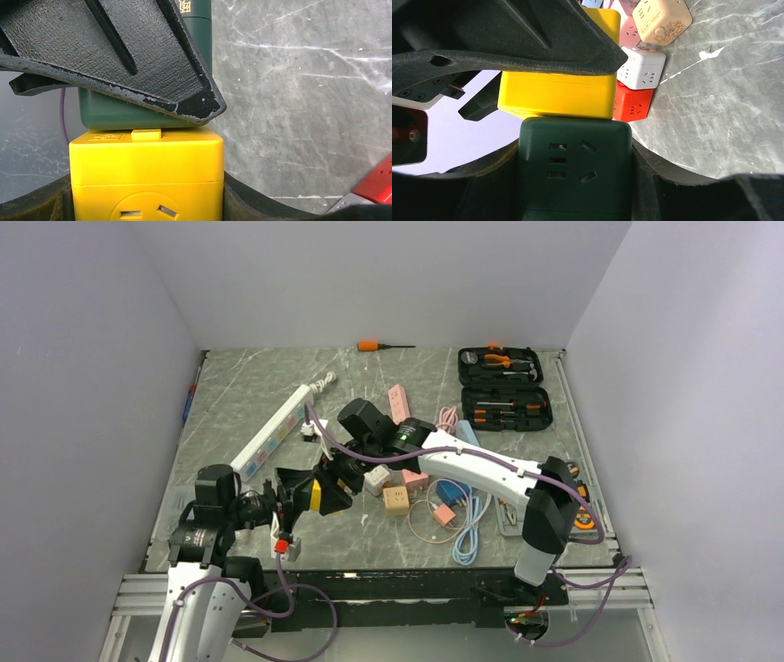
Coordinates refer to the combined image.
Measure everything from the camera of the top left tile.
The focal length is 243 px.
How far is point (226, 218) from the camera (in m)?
0.092
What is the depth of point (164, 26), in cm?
8.7
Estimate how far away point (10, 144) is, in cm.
51.6
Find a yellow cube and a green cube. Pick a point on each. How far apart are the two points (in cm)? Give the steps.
Yellow cube: at (147, 196), depth ≈ 8.9 cm
Green cube: at (128, 115), depth ≈ 9.5 cm
Gap in the image plane ≈ 3.1 cm
Depth gap = 9.5 - 8.9 = 0.6 cm
Total distance = √(gap in the image plane² + depth gap²) = √(3.1² + 0.6²) = 3.2 cm
